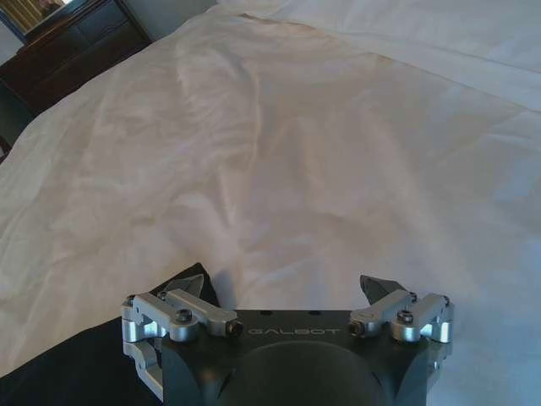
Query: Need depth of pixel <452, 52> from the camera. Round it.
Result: 32 cm.
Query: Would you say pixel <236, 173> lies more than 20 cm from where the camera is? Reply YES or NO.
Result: YES.
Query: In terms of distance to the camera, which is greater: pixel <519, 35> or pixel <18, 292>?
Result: Pixel <18, 292>.
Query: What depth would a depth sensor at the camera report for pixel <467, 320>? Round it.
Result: 19 cm.
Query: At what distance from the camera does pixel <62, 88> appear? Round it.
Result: 271 cm.
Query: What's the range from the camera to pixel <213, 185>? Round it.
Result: 43 cm.
